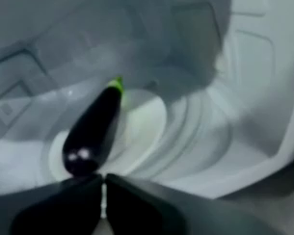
How far from the camera would you say the turntable at (166, 118) is? Answer: 16.1 cm.
What distance is the spot at (142, 41) from the camera at? Answer: 25.7 cm.
How far away from the viewer does the spot at (138, 149) sit? Answer: 14.1 cm.
camera to the spot at (207, 82) distance pls Answer: 18.0 cm.
From where this photo was taken, how far away is the spot at (181, 187)? Answer: 10.4 cm.
